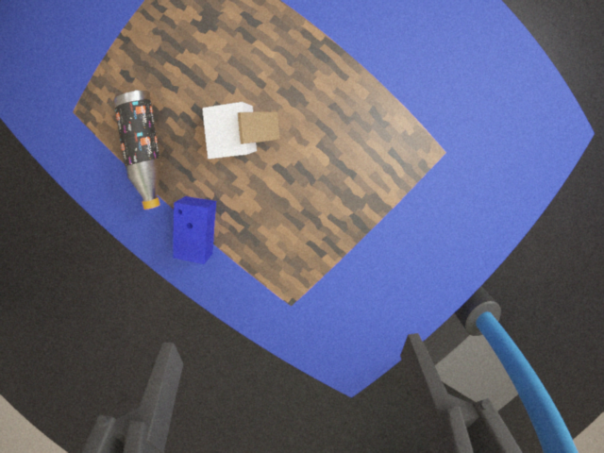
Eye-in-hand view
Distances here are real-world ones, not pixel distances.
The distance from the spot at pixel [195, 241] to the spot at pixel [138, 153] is 0.171 m.
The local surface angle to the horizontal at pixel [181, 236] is 0°.
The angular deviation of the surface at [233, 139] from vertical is 90°.
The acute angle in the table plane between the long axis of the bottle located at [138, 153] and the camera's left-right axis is 82°.
